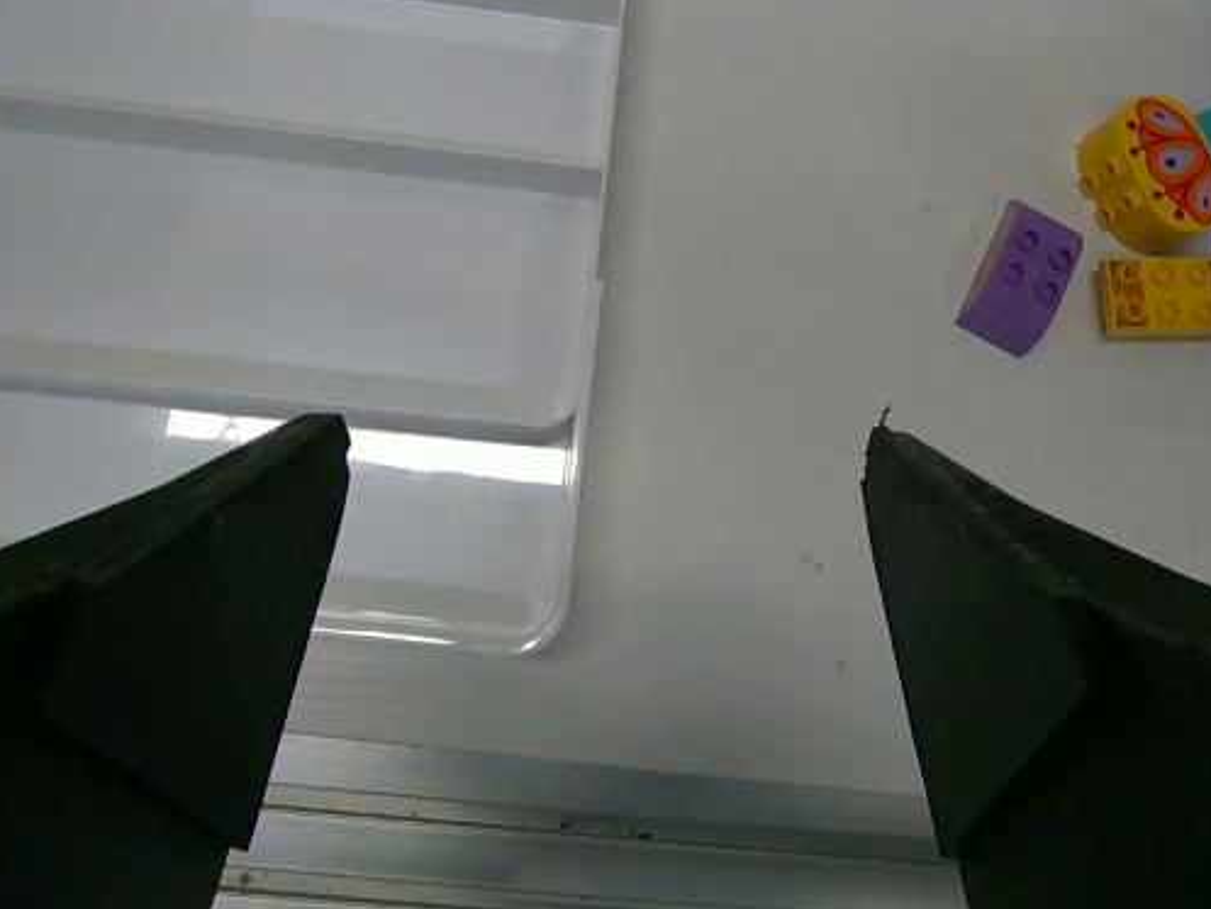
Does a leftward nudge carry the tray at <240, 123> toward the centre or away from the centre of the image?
away from the centre
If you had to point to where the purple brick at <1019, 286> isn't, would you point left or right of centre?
left
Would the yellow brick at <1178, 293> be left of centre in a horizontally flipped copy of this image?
yes
